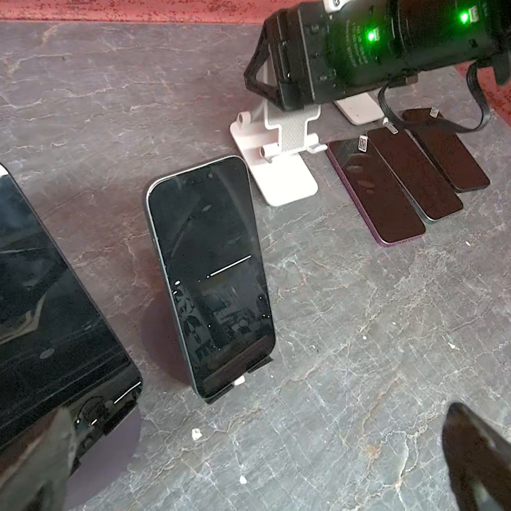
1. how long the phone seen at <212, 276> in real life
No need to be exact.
Around 14 cm.
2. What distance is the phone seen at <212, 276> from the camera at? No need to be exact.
Around 24 cm.
